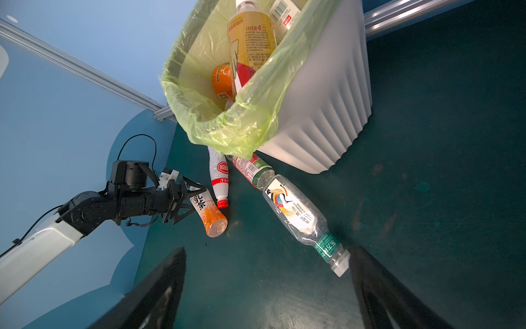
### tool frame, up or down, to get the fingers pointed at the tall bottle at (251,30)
up

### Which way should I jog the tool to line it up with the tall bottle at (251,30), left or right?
left

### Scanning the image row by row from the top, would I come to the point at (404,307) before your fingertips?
no

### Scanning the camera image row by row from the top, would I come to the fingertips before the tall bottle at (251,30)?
no

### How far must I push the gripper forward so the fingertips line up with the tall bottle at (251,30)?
197 millimeters

